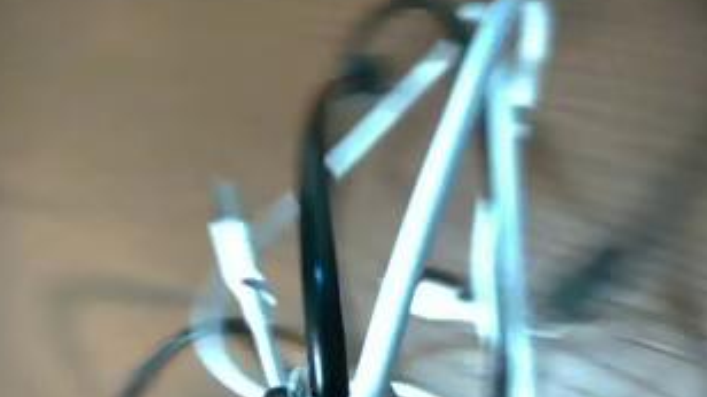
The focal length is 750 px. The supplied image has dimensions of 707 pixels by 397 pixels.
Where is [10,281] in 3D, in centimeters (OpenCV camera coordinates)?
(-15.5, 3.7, 32.7)

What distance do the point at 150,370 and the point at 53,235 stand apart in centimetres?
8.1

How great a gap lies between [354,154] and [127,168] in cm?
10.6

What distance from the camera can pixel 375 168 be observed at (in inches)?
8.58

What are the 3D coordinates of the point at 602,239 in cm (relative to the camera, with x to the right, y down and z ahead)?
(5.9, 1.0, 18.1)

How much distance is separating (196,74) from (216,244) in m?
0.061

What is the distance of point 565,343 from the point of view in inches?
7.26

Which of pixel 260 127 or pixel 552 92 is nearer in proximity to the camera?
pixel 552 92

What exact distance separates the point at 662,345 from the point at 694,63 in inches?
2.52

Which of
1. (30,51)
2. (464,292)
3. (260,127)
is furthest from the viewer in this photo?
(30,51)

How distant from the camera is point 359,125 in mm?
222

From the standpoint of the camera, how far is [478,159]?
19.9 centimetres

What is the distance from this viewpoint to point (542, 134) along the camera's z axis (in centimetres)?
19.0

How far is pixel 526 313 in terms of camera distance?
19.0 cm

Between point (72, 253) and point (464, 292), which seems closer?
point (464, 292)

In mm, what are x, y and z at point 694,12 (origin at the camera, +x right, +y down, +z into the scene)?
(77, -42, 171)

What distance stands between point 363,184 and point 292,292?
4.2 cm

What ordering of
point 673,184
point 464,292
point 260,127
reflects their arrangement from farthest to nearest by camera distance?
point 260,127
point 464,292
point 673,184

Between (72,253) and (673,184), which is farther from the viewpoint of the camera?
(72,253)

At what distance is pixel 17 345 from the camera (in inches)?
12.69

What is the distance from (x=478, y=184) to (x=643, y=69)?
0.160 feet

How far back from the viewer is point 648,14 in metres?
0.177

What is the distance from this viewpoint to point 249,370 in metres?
0.242
